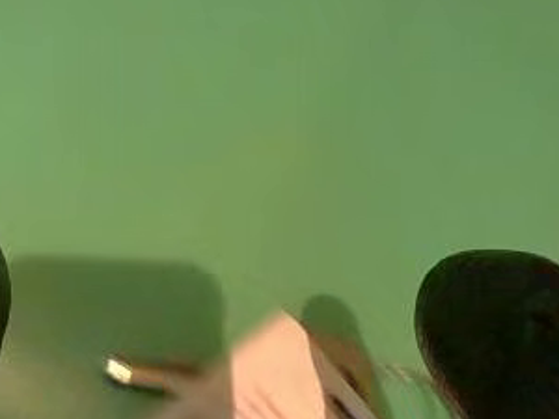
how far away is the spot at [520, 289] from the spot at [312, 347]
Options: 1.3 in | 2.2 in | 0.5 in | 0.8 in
2.2 in
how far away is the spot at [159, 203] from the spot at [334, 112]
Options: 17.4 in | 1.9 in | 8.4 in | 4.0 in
1.9 in
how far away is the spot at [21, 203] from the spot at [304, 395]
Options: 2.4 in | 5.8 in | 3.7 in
2.4 in
